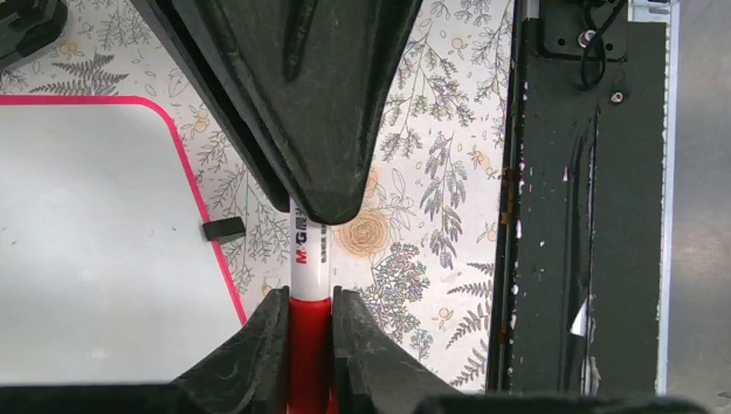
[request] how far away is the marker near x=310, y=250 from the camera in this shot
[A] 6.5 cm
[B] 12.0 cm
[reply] B
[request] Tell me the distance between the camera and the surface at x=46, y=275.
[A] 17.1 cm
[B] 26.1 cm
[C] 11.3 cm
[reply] B
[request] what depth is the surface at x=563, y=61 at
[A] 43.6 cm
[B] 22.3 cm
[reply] A
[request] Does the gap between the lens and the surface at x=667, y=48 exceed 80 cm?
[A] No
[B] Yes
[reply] A
